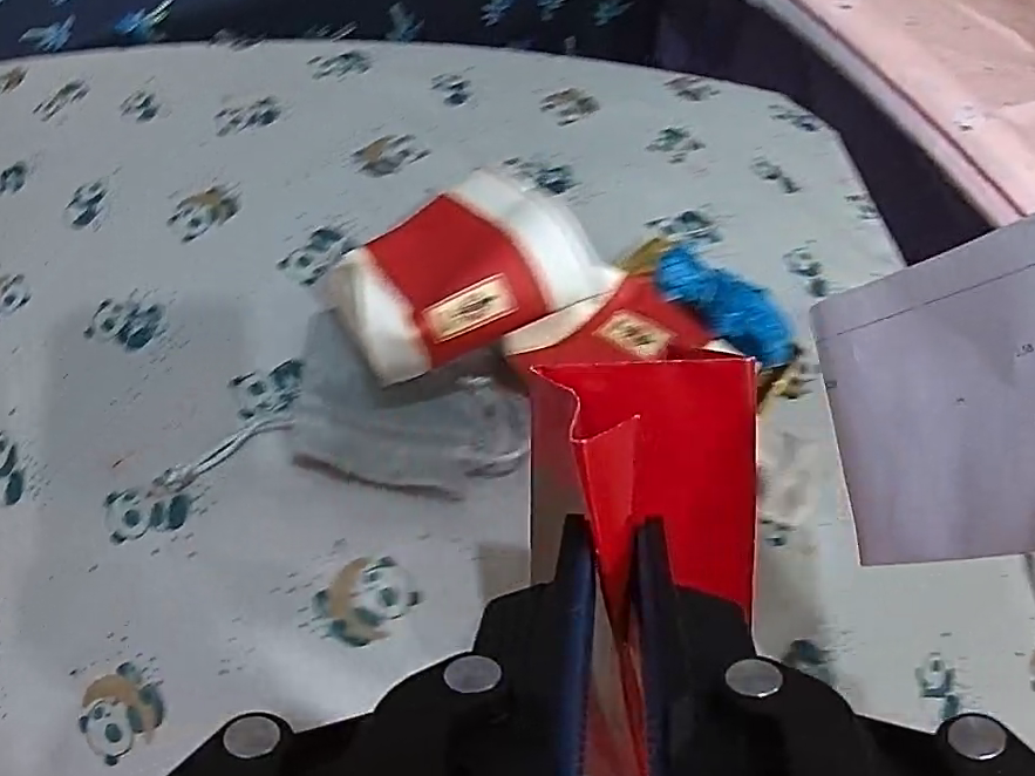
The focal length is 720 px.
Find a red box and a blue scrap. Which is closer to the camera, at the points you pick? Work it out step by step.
Red box: pixel (659, 476), depth ~ 13.8 cm
Blue scrap: pixel (729, 295), depth ~ 29.6 cm
Compare the depths: 13.8 < 29.6
Closer to the camera: red box
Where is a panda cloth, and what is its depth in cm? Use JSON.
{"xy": [25, 502], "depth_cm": 20.0}
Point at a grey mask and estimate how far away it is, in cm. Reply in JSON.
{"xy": [402, 431], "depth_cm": 25.6}
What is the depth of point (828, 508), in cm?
29.5
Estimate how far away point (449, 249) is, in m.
0.256
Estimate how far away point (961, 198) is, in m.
0.479
